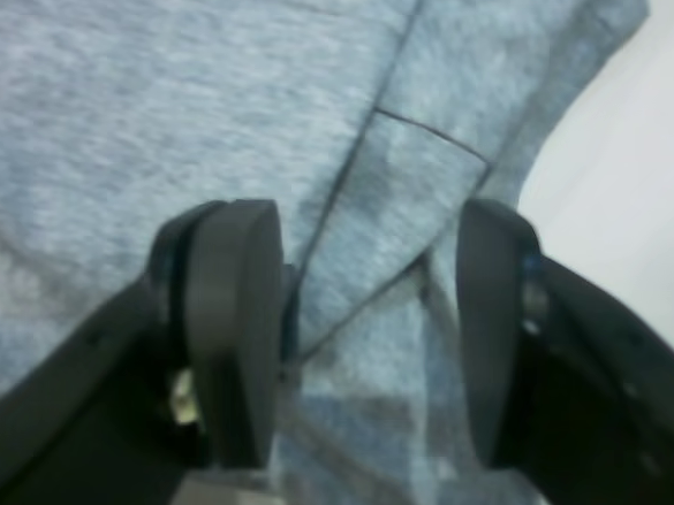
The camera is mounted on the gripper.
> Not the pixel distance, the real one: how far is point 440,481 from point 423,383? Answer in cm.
2.9 centimetres
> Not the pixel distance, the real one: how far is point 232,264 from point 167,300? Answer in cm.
1.0 centimetres
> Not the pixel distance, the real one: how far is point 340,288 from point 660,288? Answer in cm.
10.8 centimetres
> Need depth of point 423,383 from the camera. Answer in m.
0.172 metres
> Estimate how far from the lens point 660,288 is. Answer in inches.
7.6 inches
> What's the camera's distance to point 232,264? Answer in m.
0.088 metres
